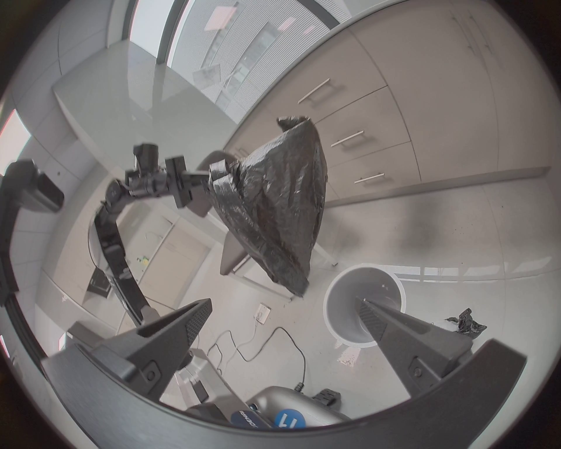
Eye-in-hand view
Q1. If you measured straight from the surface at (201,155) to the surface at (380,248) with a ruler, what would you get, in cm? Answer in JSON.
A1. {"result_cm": 140.7}

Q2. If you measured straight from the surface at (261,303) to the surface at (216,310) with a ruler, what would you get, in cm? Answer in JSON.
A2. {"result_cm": 64.4}

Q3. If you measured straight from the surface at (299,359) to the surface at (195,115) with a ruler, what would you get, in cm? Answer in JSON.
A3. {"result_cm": 187.1}

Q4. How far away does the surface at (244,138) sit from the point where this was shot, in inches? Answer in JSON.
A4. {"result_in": 29.9}

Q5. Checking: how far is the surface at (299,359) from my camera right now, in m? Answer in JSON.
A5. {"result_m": 0.543}

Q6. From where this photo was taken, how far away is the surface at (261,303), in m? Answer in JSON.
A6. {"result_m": 0.938}

